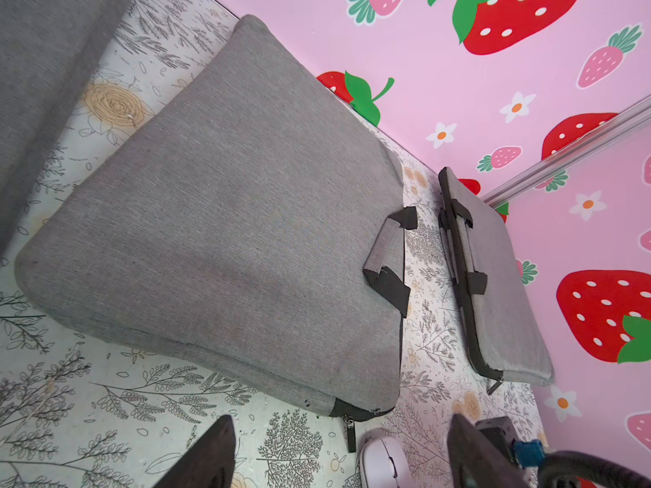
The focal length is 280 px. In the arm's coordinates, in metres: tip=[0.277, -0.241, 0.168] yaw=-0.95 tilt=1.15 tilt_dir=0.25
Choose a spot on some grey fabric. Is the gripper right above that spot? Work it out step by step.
Grey fabric: pixel (198, 257)
Where the gripper would land: (222, 436)
Gap right in the image ≈ -0.043 m
Gap up in the image ≈ 0.105 m
Image right, in the arm's axes = (cos(yaw), sin(yaw)) = (cos(-0.95), sin(-0.95)) = (0.582, -0.813)
Image up, in the arm's axes = (-sin(yaw), cos(yaw)) = (0.813, 0.582)
Move = gap right × image right + gap up × image up = -0.043 × (0.582, -0.813) + 0.105 × (0.813, 0.582) = (0.060, 0.096) m
New position = tip + move = (0.277, -0.241) + (0.060, 0.096) = (0.337, -0.145) m
Distance to move = √(0.060² + 0.096²) = 0.113 m
Lined up (within 0.02 m)? 0.113 ≥ 0.02, so no
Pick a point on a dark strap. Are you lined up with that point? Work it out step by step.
Dark strap: pixel (475, 278)
Where the gripper would land: (222, 436)
Gap right in the image ≈ 0.367 m
Gap up in the image ≈ 0.222 m
Image right, in the arm's axes = (cos(yaw), sin(yaw)) = (cos(-0.95), sin(-0.95)) = (0.582, -0.813)
Image up, in the arm's axes = (-sin(yaw), cos(yaw)) = (0.813, 0.582)
Move = gap right × image right + gap up × image up = 0.367 × (0.582, -0.813) + 0.222 × (0.813, 0.582) = (0.394, -0.169) m
New position = tip + move = (0.277, -0.241) + (0.394, -0.169) = (0.671, -0.410) m
Distance to move = √(0.394² + (-0.169)²) = 0.429 m
Lined up (within 0.02 m)? 0.429 ≥ 0.02, so no
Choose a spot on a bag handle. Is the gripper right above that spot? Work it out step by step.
Bag handle: pixel (384, 281)
Where the gripper would land: (222, 436)
Gap right in the image ≈ 0.143 m
Gap up in the image ≈ 0.143 m
Image right, in the arm's axes = (cos(yaw), sin(yaw)) = (cos(-0.95), sin(-0.95)) = (0.582, -0.813)
Image up, in the arm's axes = (-sin(yaw), cos(yaw)) = (0.813, 0.582)
Move = gap right × image right + gap up × image up = 0.143 × (0.582, -0.813) + 0.143 × (0.813, 0.582) = (0.199, -0.033) m
New position = tip + move = (0.277, -0.241) + (0.199, -0.033) = (0.476, -0.274) m
Distance to move = √(0.199² + (-0.033)²) = 0.202 m
Lined up (within 0.02 m)? 0.202 ≥ 0.02, so no
